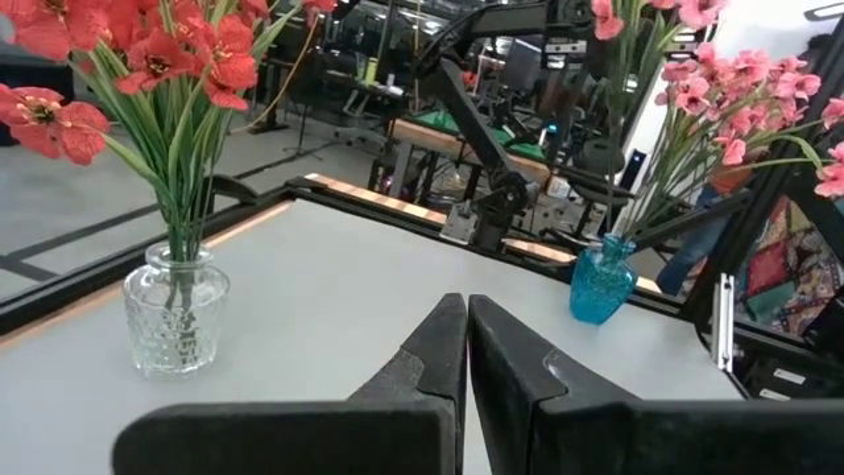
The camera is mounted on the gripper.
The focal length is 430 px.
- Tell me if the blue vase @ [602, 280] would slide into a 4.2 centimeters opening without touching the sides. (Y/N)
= N
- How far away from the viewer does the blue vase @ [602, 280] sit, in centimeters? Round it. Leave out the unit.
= 60
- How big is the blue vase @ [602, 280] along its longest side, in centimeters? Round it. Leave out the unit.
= 13
